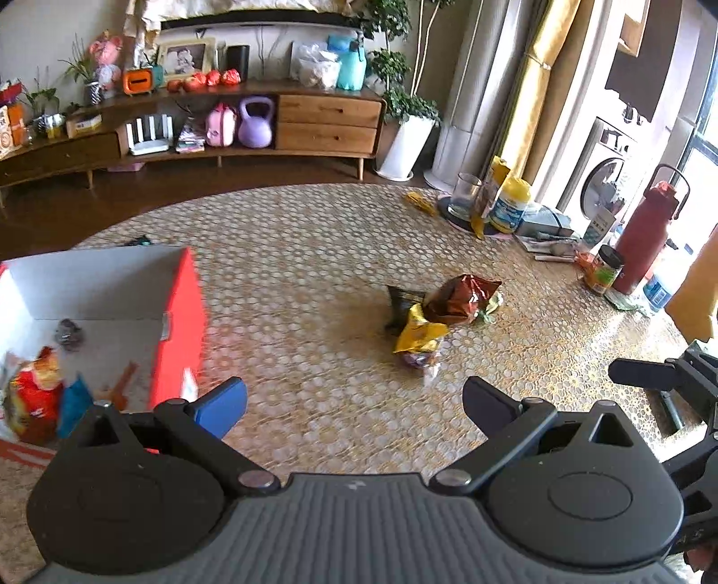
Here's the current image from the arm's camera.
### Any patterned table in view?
yes

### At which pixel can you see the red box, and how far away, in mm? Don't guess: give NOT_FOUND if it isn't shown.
(179, 324), 259 millimetres

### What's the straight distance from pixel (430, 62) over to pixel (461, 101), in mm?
276 millimetres

